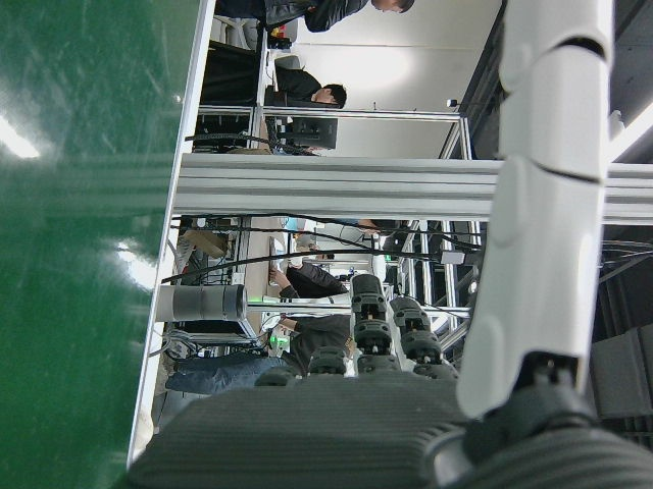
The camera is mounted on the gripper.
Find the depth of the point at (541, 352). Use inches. Roughly 2.7 inches
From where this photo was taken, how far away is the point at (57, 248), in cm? Roughly 19.3 centimetres
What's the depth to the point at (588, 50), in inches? Roughly 2.9 inches
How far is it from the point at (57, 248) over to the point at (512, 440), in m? Roughly 0.187 metres
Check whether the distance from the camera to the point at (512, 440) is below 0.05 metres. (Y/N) N
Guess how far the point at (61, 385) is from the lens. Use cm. Roughly 19.8 centimetres
